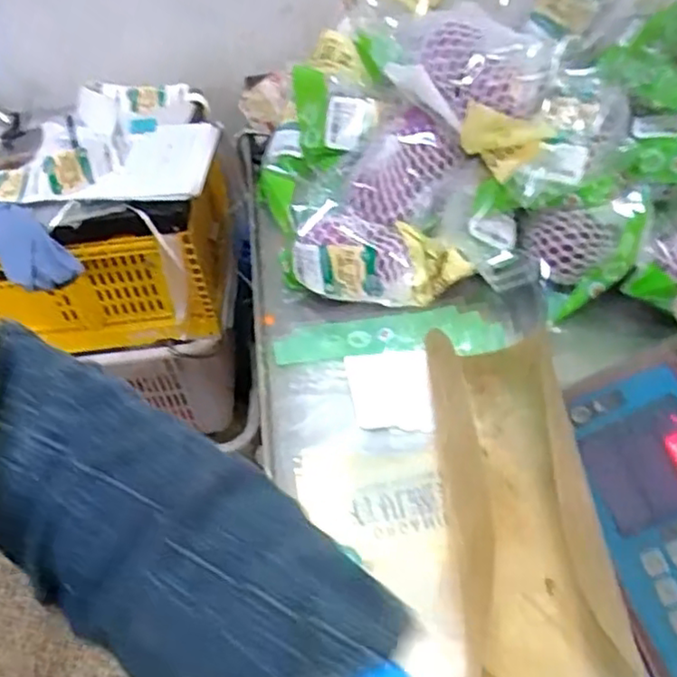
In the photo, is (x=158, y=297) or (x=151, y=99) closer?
(x=158, y=297)

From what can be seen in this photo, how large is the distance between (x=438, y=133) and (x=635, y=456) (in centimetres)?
41.9

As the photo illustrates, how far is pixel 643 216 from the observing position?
691mm

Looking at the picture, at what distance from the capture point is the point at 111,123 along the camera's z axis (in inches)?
43.72

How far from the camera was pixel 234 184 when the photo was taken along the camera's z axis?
4.250 ft

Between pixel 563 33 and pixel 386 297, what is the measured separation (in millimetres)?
360

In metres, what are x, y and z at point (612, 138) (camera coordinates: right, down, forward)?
(0.290, -0.211, 0.706)

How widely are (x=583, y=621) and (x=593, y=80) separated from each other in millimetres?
521

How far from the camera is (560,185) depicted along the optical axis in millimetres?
702

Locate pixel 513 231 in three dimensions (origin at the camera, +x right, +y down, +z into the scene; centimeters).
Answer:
(20.0, -12.2, 76.1)

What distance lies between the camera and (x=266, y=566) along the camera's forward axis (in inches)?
8.75

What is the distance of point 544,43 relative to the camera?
29.41 inches

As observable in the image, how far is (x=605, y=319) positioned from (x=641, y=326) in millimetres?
37

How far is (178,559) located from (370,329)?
0.529 metres

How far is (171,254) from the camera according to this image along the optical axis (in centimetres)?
102.9

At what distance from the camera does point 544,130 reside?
27.08 inches

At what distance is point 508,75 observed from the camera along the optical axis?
713mm

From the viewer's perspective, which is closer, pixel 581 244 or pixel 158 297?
pixel 581 244

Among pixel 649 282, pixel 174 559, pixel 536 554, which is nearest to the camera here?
pixel 174 559

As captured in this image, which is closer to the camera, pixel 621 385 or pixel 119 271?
pixel 621 385

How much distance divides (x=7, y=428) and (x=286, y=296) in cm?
55.6

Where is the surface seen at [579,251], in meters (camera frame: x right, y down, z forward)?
(0.261, -0.095, 0.722)

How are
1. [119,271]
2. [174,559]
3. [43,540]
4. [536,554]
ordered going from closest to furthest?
[174,559] → [43,540] → [536,554] → [119,271]
